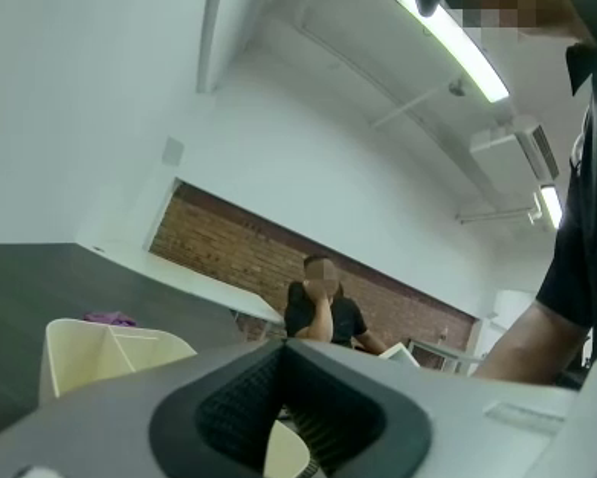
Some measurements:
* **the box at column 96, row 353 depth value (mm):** 175
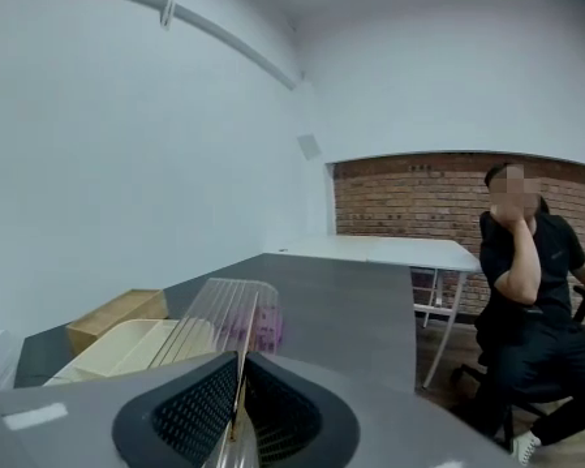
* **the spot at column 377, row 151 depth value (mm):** 1601
